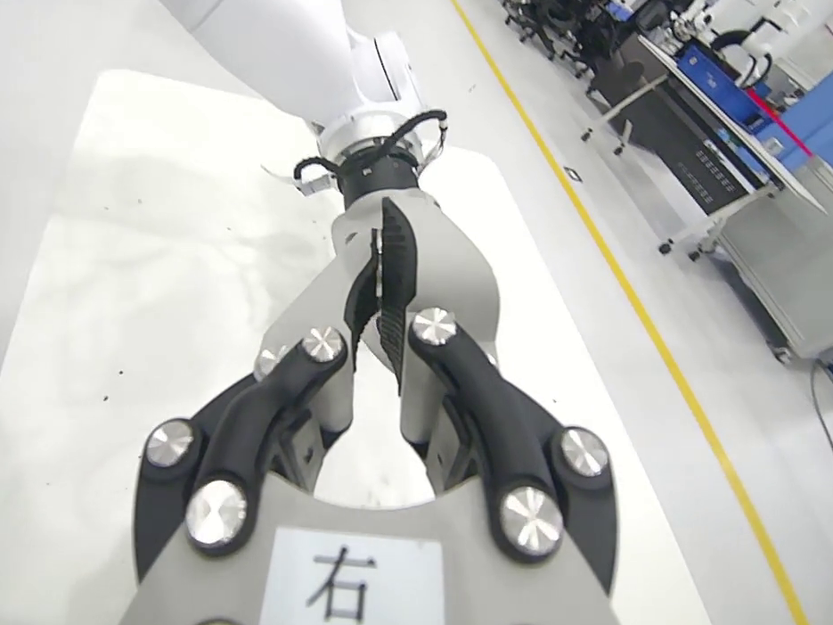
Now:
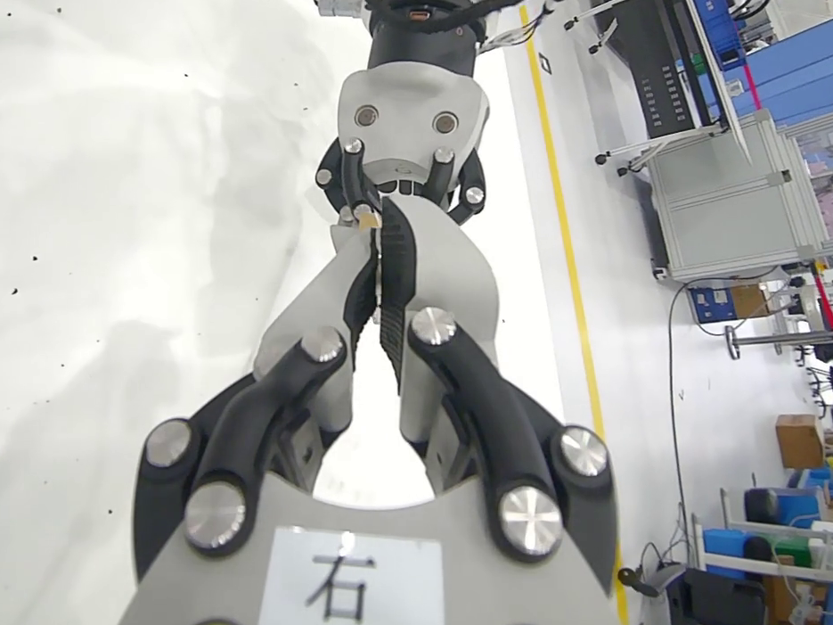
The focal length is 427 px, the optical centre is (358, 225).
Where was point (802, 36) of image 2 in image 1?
[828, 80]
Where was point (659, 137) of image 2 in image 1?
[717, 212]
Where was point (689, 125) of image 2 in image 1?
[741, 192]
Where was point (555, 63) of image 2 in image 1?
[584, 172]
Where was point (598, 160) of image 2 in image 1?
[662, 251]
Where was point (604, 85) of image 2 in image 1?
[641, 179]
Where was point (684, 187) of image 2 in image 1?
[768, 256]
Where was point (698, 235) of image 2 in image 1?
[807, 302]
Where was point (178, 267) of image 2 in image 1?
hidden
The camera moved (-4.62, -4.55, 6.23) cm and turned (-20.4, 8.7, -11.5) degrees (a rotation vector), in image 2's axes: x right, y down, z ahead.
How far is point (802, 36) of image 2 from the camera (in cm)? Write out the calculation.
Same point in image 1: (828, 80)
Lens distortion: too large to triangulate
Estimated depth ≈ 481.5 cm
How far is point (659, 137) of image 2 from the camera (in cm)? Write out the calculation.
Same point in image 1: (717, 212)
Lens distortion: too large to triangulate
Estimated depth ≈ 251.1 cm
